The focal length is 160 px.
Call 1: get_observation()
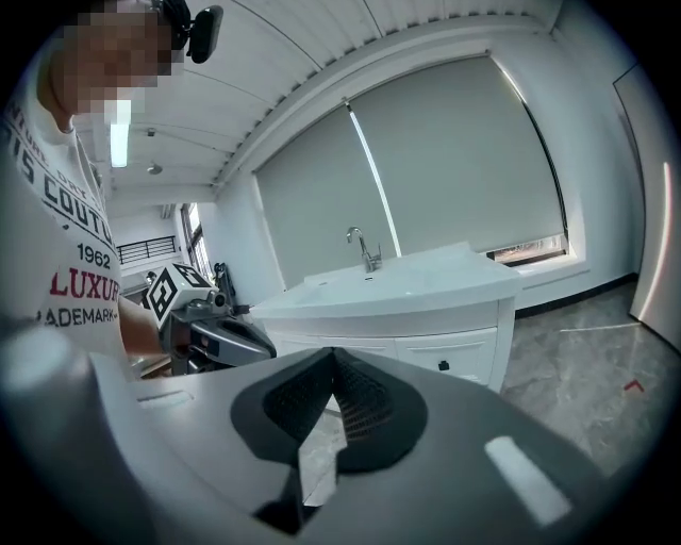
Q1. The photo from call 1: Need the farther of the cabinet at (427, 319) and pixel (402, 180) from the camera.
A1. Pixel (402, 180) is farther.

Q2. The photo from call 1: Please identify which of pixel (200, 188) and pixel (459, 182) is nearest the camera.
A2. Pixel (459, 182) is in front.

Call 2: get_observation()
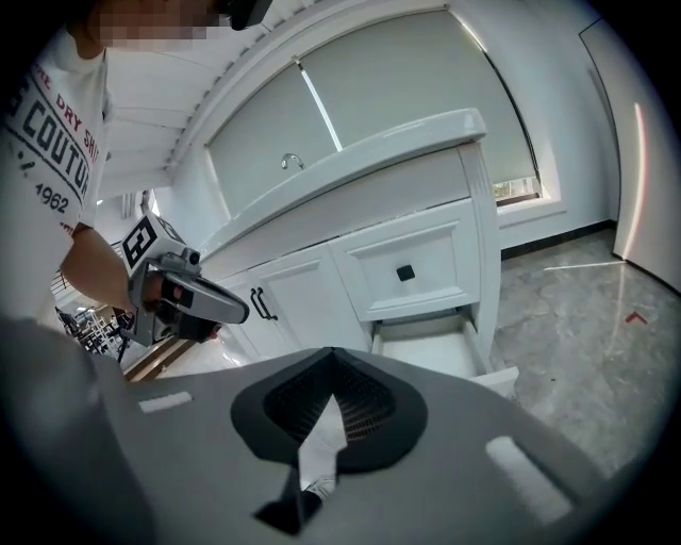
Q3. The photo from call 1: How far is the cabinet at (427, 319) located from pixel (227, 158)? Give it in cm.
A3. About 335 cm.

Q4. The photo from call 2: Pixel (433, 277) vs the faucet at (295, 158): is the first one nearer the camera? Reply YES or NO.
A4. YES

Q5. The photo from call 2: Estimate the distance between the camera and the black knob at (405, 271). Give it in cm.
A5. Roughly 31 cm.

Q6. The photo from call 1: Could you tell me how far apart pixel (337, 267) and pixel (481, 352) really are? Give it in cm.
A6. Close to 173 cm.

